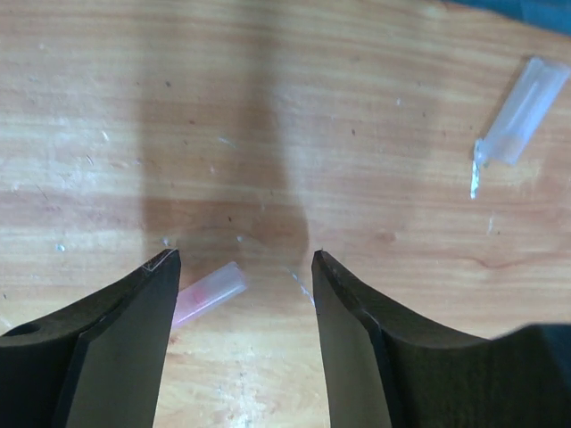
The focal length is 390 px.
1. Checking: how far is the translucent pen cap seen at <544, 75> from my camera right now?
[1] 0.06 m [2] 0.09 m [3] 0.15 m
[3] 0.15 m
